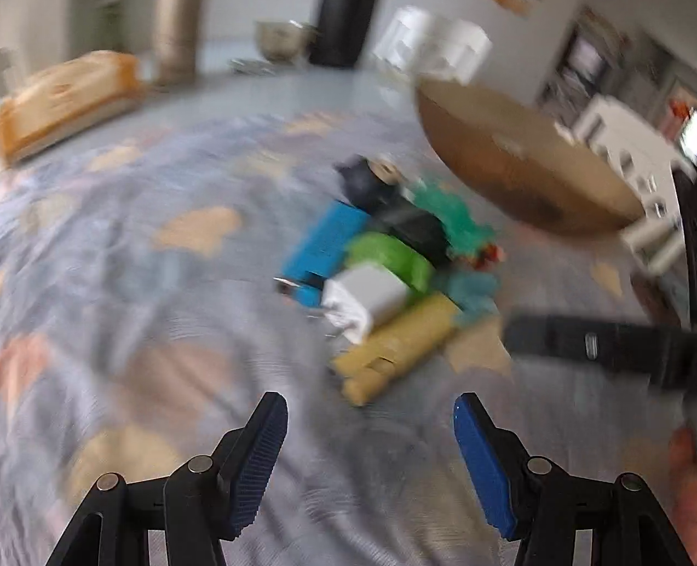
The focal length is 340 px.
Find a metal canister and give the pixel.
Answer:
[179, 23]

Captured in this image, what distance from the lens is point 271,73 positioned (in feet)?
1.518

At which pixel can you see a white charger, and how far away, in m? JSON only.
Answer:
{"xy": [366, 301], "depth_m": 0.146}

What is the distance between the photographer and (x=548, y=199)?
20.1cm

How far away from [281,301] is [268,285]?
0.012 m

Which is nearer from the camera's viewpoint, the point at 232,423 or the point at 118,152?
the point at 232,423

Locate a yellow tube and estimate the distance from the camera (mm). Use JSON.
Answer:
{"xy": [396, 349], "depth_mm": 149}

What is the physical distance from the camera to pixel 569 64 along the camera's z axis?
2.662 meters

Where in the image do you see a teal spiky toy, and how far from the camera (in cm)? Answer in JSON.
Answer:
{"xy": [453, 215], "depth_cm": 16.9}

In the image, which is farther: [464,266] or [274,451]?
[464,266]

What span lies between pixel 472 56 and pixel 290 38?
0.421 meters

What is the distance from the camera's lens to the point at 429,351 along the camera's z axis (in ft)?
0.519

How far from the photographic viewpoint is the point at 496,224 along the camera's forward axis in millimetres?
264

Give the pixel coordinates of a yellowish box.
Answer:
[70, 94]

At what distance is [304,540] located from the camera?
0.097 metres

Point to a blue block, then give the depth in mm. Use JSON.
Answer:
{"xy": [323, 245], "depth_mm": 185}

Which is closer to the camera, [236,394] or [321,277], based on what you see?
[236,394]

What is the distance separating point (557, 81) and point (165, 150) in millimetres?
4251

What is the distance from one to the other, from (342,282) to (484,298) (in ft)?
0.266

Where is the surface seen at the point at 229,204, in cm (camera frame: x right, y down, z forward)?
(-8.0, -5.4, 21.4)

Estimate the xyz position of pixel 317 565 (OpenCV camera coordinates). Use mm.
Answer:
(-13, 102, 91)

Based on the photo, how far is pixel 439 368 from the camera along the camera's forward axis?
6.30 inches

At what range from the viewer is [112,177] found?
215 mm
